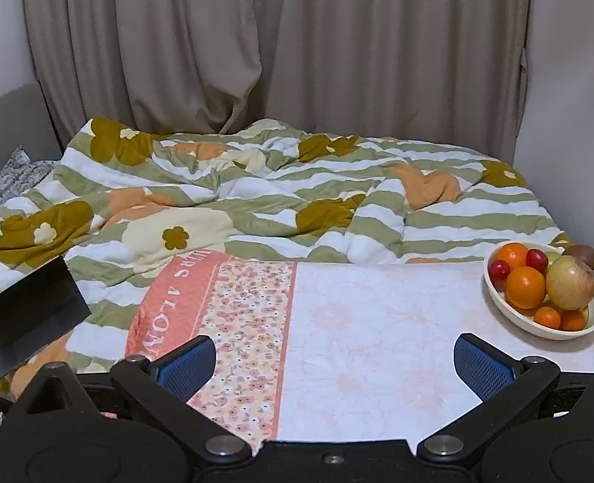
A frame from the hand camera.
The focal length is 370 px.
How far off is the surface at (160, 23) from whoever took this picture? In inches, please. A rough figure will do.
47 inches

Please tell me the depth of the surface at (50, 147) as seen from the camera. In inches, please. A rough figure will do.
55 inches

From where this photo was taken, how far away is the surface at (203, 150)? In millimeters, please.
1202 millimeters

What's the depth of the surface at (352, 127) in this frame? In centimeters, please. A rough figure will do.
156 centimeters

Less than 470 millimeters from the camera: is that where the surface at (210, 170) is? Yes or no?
no

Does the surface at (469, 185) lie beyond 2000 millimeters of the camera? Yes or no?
no

